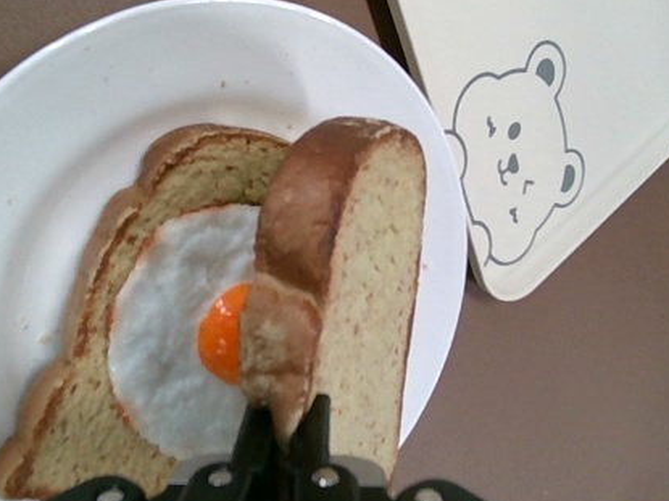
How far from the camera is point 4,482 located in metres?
0.19

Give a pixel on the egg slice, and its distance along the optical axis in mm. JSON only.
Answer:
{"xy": [162, 332], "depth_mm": 210}

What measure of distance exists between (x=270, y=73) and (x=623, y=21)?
259mm

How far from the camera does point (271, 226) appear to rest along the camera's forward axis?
143 mm

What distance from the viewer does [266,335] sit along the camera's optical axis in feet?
0.46

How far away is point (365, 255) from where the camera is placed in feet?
0.52

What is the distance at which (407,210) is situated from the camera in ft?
0.59

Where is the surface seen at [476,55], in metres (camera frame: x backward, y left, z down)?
(-0.303, -0.070, -0.097)

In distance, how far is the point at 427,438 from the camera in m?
0.36

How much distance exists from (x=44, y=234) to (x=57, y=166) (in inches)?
0.95

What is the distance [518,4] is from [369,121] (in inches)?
7.71

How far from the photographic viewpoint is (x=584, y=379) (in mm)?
452

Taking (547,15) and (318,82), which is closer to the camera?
(318,82)

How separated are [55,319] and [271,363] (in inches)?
4.05

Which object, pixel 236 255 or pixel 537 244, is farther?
pixel 537 244

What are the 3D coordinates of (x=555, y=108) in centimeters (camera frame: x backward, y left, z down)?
(-35.0, -12.6, -8.1)

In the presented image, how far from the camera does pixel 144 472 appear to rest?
220 millimetres

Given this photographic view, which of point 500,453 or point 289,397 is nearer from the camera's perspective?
point 289,397
